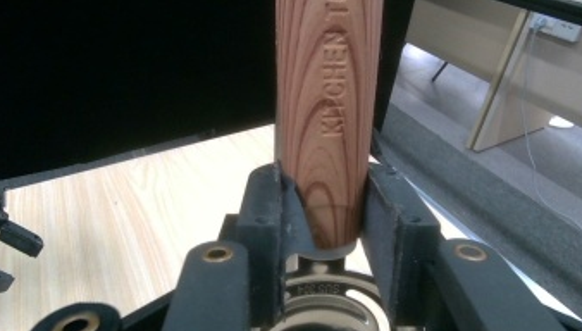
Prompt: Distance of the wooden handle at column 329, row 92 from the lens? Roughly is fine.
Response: 9 cm.

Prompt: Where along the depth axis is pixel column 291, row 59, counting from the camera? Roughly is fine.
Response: 9 cm.

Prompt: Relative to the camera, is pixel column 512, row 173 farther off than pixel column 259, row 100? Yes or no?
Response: Yes.

